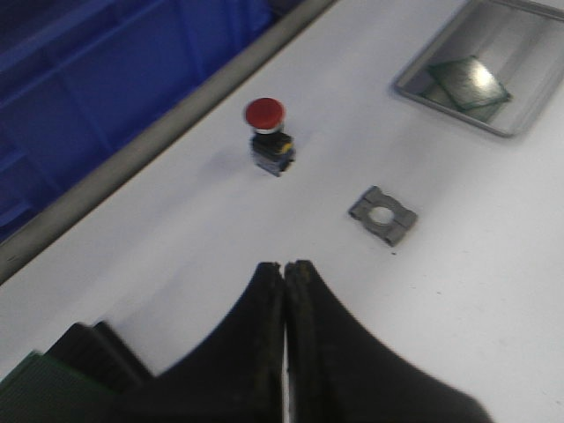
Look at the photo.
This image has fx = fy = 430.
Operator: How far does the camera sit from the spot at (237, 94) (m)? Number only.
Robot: 0.539
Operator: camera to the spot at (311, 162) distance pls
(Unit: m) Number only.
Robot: 0.461
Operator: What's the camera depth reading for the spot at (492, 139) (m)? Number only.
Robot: 0.452
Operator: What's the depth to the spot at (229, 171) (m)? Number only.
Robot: 0.466
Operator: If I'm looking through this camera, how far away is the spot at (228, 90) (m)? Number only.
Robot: 0.539
